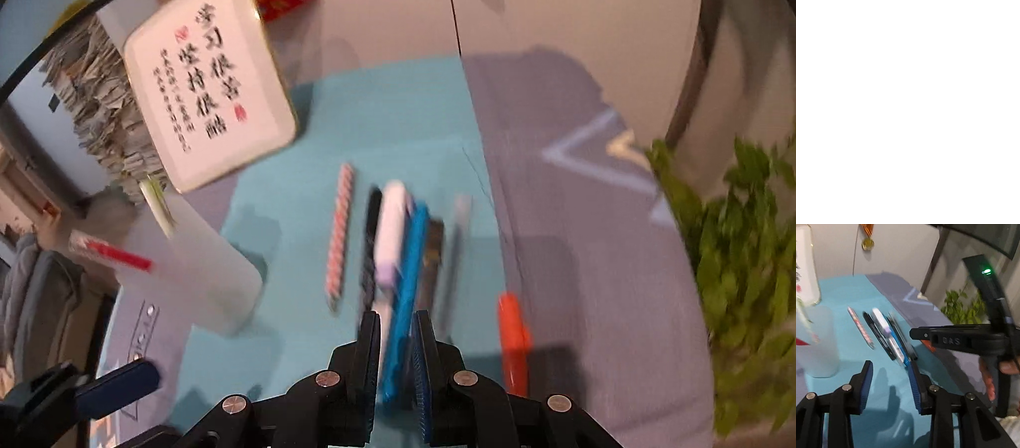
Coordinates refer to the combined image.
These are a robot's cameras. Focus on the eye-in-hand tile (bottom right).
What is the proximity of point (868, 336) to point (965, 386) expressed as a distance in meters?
0.236

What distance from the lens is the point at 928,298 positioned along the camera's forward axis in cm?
102.6

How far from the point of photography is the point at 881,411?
16.0cm

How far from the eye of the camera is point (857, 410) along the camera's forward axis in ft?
0.202

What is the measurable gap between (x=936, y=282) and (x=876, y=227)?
0.624m

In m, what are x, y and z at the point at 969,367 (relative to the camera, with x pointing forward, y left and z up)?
(0.278, -0.157, -0.078)

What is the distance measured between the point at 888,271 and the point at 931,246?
358mm

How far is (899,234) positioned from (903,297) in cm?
45.6

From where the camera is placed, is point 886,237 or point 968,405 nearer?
point 968,405

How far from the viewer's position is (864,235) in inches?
16.94

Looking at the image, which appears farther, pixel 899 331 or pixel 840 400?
pixel 899 331

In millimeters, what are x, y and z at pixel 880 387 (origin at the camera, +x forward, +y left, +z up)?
(187, 43, -85)

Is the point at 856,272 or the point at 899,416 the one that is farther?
the point at 856,272

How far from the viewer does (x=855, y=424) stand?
0.436 feet

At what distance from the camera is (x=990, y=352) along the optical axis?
0.288 feet

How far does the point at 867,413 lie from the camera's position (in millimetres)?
151

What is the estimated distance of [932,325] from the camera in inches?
13.32
